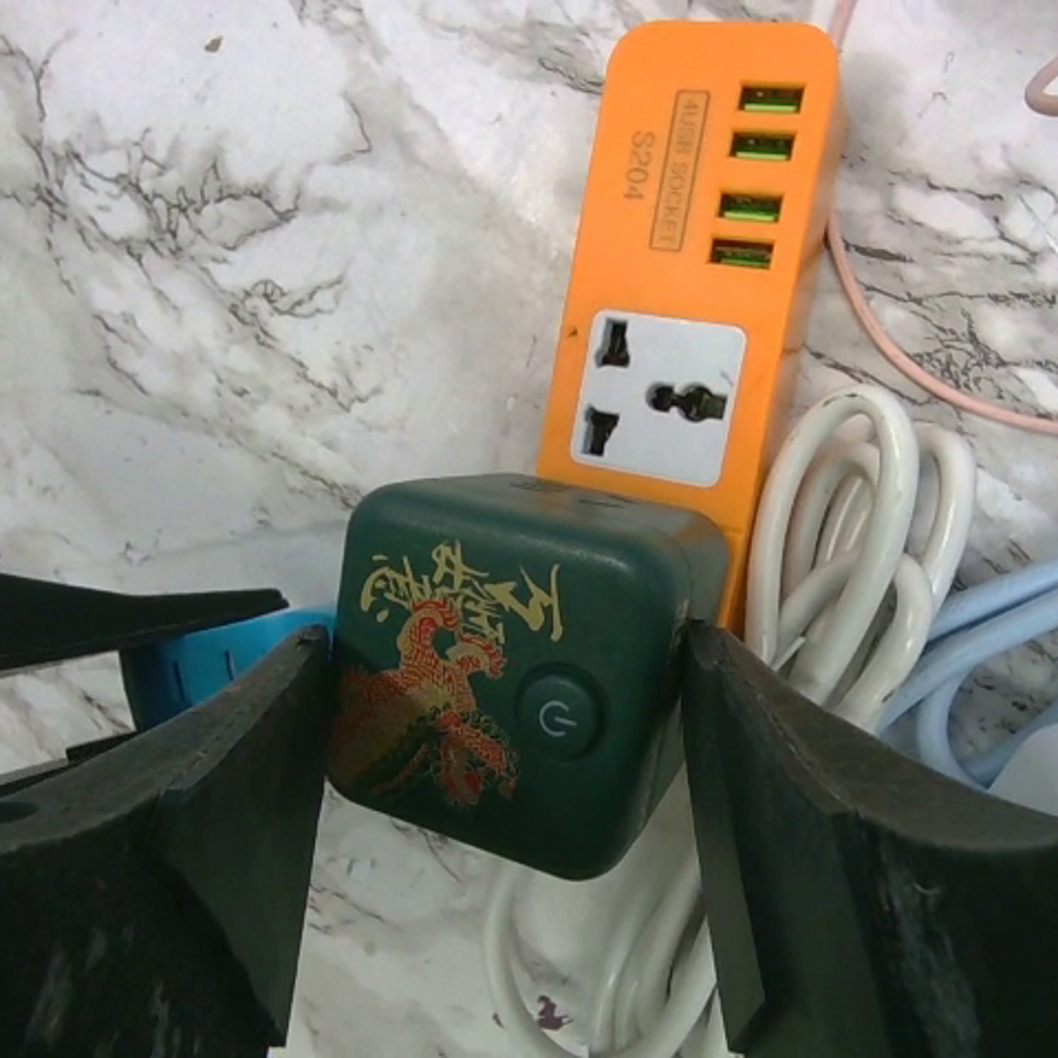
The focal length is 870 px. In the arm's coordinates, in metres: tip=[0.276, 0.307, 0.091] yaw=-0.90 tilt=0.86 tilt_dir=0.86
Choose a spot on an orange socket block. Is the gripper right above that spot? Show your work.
Orange socket block: at (721, 122)
Spot straight below the gripper: (526, 648)
Offset right in the picture ~ 0.032 m
Offset up in the picture ~ 0.102 m
Picture right, in the arm's axes = (cos(yaw), sin(yaw)) = (cos(-0.90), sin(-0.90)) = (0.622, -0.783)
Picture up, in the arm's axes = (-sin(yaw), cos(yaw)) = (0.783, 0.622)
Move = offset right * picture right + offset up * picture up = 0.032 * (0.622, -0.783) + 0.102 * (0.783, 0.622) = (0.100, 0.038) m
Target = tip + move = (0.276, 0.307) + (0.100, 0.038) = (0.376, 0.345) m
Length of the move = sqrt(0.100**2 + 0.038**2) = 0.107 m
Lined up (within 0.02 m)? 0.107 >= 0.02, so no
